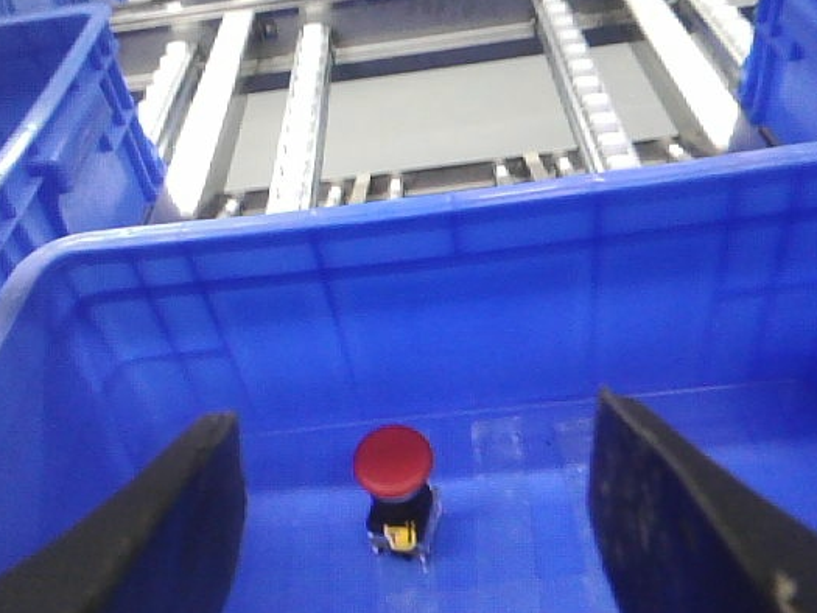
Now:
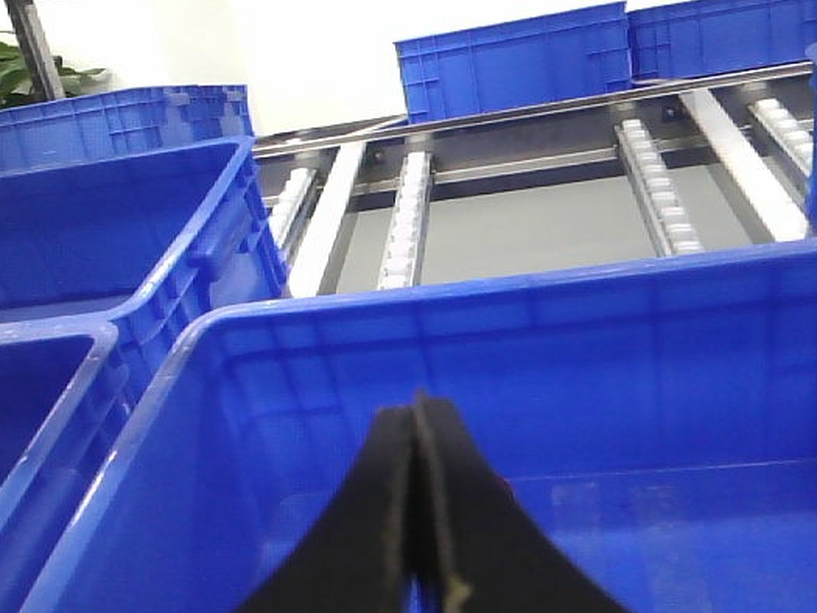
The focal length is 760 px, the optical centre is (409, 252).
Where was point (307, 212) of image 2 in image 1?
[187, 96]
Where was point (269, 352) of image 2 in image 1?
[132, 291]
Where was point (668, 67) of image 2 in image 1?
out of view
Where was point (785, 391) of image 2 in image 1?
[730, 316]
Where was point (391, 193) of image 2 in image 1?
[285, 74]
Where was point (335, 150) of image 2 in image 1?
[217, 21]
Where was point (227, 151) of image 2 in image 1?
[77, 25]
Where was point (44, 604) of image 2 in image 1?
out of view
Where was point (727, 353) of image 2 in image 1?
[673, 279]
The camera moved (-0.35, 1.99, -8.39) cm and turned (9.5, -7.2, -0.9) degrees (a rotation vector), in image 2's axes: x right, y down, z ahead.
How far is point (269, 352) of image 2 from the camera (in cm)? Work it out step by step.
Same point in image 1: (132, 291)
Lens distortion: small
Without the rotation = (132, 291) rotated by (-9.5, 7.2, 0.9) degrees = (230, 412)
Shift in y = 412 − 352 = 60 px
Pixels from centre = 412 − 252 = 160 px
Depth = (focal length × move down − pixels from centre × move ahead) ÷ shift = (760 × 1.99 − 160 × (-8.39)) ÷ 60 = (1512.4 − (-1342.4)) ÷ 60 = 2854.8 ÷ 60 = 47.6 cm
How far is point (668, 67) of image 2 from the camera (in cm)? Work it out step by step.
Same point in image 1: out of view, so can't triangulate
Depth by eye ≈ 156.1 cm
